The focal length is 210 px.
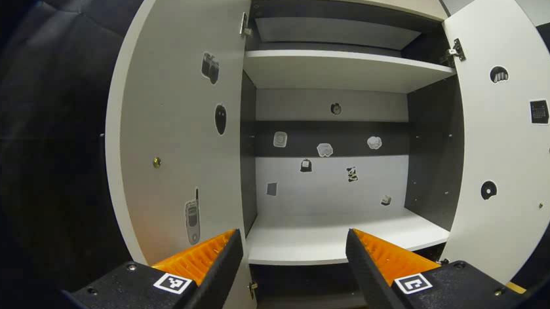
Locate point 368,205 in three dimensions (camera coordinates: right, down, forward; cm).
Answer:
(26.7, 17.3, 55.4)

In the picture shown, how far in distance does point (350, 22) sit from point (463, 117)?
37.4cm

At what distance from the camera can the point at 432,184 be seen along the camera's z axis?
1.333 ft

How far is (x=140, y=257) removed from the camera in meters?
0.09

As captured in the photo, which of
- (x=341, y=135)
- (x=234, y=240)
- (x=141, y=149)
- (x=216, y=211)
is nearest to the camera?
(x=141, y=149)

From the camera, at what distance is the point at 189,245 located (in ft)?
0.50

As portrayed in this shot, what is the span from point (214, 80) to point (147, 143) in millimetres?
137

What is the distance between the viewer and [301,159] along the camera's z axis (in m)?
0.56

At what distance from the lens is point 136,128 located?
0.10m

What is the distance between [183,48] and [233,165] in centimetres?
19.9

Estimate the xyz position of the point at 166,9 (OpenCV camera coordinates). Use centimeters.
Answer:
(-8.3, -11.5, 10.1)

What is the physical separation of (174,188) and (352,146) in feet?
1.62

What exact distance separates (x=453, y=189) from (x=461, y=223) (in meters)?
0.09

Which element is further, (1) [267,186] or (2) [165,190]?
(1) [267,186]

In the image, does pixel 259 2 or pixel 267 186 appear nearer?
pixel 259 2

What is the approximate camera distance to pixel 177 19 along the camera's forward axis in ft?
0.39

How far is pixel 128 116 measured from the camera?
0.304 ft

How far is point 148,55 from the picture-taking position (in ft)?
0.33

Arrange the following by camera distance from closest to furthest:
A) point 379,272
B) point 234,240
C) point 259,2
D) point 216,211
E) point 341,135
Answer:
point 379,272
point 234,240
point 216,211
point 259,2
point 341,135

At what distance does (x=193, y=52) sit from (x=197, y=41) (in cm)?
1.7

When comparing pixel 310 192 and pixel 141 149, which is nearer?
pixel 141 149

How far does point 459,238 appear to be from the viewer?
0.27 m

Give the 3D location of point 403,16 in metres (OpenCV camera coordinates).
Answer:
(0.291, -0.364, 0.314)
